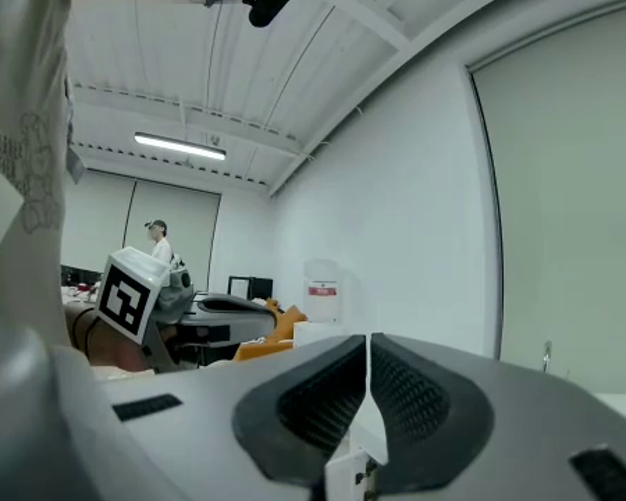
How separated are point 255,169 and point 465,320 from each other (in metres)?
3.85

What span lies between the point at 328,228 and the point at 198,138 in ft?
7.99

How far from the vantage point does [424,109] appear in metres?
1.00

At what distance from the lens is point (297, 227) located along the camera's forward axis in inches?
112.27

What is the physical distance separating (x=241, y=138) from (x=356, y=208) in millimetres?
1756

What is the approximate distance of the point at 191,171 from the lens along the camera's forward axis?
12.870ft

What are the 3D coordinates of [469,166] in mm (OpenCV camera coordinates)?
(695, -384, 736)

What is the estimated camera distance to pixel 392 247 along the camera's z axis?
1172mm

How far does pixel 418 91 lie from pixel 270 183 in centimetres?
358.0

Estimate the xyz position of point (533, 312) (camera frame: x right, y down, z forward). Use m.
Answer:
(0.861, 0.281, 0.546)

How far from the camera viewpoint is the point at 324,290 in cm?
147.3

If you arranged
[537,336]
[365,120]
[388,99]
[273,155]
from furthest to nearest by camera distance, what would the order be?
[273,155] > [365,120] > [388,99] > [537,336]

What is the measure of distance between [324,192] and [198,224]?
3.01m

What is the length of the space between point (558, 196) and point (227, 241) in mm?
4462

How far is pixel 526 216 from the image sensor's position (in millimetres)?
599

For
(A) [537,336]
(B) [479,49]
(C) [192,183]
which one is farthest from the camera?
(C) [192,183]

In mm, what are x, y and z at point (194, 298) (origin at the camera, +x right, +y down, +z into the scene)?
(-144, 58, 249)

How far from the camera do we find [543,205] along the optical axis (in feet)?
1.74

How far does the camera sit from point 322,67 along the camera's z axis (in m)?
1.42

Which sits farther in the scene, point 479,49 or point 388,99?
point 388,99

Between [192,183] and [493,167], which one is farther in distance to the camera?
[192,183]

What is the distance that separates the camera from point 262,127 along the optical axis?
2395mm
